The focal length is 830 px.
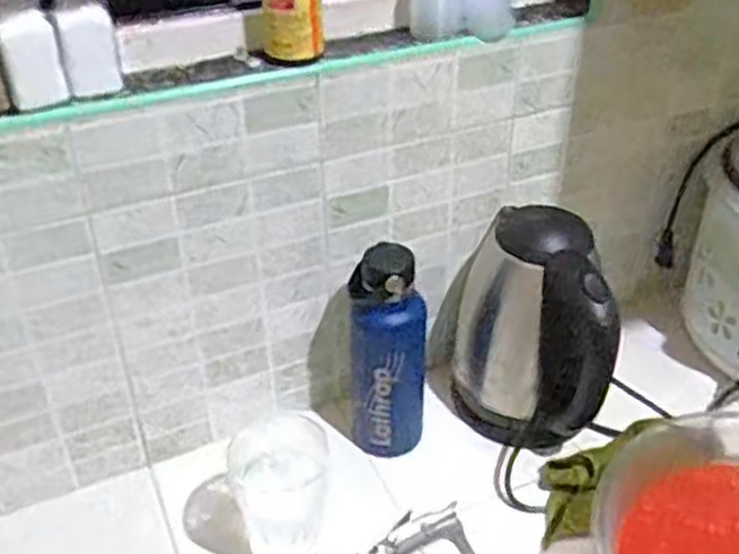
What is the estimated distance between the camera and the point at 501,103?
2.539 ft

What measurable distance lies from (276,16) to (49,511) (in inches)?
20.11

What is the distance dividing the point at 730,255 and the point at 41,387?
0.678 meters

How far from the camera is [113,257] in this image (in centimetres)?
70.4

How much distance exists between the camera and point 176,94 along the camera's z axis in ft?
2.112

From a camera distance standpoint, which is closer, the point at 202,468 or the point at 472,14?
the point at 472,14

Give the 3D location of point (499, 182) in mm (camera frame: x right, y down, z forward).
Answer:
(132, -97, 836)

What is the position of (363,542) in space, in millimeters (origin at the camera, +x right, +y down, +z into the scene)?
(-4, 236, 754)

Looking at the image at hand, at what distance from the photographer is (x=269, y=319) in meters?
0.805

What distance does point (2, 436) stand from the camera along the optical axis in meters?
0.755

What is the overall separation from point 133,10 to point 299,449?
1.313ft

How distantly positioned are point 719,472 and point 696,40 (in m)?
0.452

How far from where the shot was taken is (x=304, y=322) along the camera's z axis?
0.826 meters

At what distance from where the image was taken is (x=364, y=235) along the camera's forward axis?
79.9 cm

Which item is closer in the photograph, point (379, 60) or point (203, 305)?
point (379, 60)

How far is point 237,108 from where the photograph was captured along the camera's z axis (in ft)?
2.193

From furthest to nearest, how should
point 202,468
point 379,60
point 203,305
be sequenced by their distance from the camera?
point 202,468, point 203,305, point 379,60

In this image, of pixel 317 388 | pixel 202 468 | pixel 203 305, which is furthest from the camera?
pixel 317 388

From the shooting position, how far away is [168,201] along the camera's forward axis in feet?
2.273

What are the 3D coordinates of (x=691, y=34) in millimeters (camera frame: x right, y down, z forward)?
(343, -258, 856)

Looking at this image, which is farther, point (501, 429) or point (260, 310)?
point (501, 429)

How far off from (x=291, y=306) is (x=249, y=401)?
0.382 feet

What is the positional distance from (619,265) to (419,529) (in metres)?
0.428
